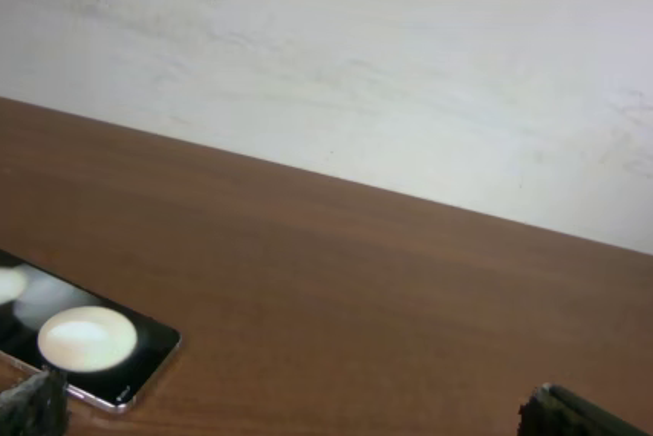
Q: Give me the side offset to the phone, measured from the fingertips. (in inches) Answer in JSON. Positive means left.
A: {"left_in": 6.8}
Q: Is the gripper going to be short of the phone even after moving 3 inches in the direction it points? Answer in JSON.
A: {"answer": true}
